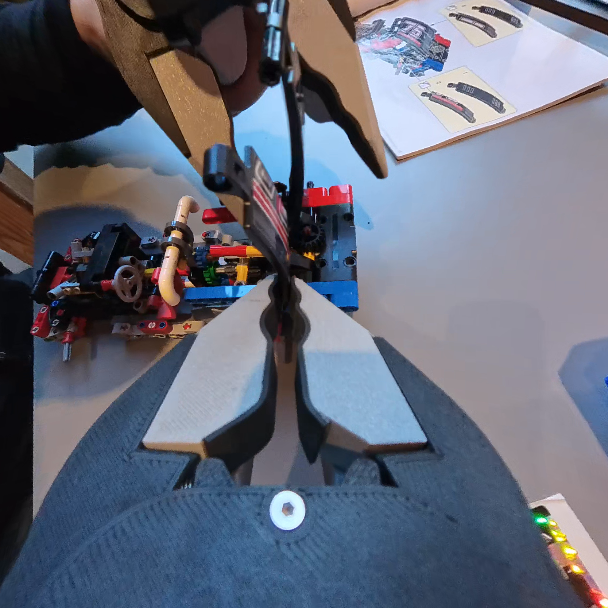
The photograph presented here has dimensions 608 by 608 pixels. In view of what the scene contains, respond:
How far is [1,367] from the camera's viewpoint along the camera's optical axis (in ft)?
0.839

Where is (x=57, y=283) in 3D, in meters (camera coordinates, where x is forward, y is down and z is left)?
(0.219, -0.016, 0.195)

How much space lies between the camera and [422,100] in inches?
11.44

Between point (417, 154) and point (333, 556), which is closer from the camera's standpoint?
point (333, 556)

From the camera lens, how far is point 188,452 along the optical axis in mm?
61

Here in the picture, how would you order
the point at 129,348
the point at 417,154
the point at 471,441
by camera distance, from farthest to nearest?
the point at 417,154 → the point at 129,348 → the point at 471,441

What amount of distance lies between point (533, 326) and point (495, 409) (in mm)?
58

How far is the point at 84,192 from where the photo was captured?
1.017 feet

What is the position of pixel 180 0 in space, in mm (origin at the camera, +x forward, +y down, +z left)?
(122, -127, 52)

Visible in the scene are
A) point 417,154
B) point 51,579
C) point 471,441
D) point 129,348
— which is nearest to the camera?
point 51,579

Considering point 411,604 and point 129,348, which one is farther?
point 129,348

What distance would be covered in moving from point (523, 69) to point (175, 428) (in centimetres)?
40.2

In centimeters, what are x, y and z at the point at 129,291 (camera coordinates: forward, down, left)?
(18.3, -0.8, 11.4)

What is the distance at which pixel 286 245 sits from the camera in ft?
0.414

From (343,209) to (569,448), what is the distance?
17.4 centimetres

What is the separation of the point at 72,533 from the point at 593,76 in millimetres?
423

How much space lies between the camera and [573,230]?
0.212 meters

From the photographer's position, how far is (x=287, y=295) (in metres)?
0.125

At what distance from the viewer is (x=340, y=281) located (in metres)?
0.164

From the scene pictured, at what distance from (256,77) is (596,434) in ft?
0.861

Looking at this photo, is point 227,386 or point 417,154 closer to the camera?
point 227,386

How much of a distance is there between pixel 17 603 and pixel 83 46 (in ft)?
1.014

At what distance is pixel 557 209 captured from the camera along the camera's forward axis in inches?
8.67
